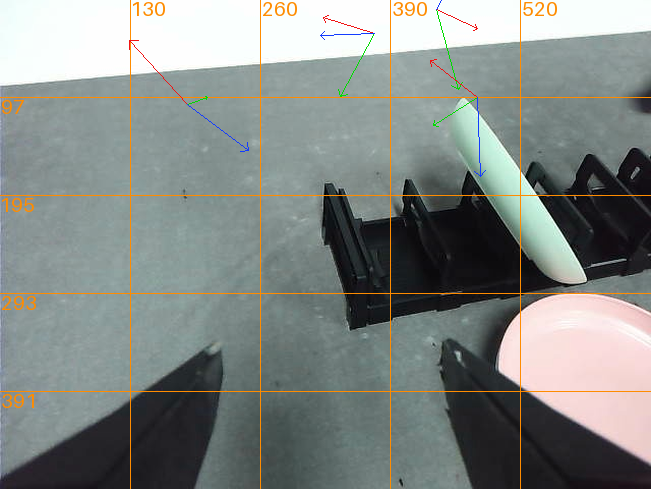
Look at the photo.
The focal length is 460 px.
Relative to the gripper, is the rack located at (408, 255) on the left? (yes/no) No.
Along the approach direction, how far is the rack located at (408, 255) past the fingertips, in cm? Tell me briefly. The rack located at (408, 255): 34.4 cm.
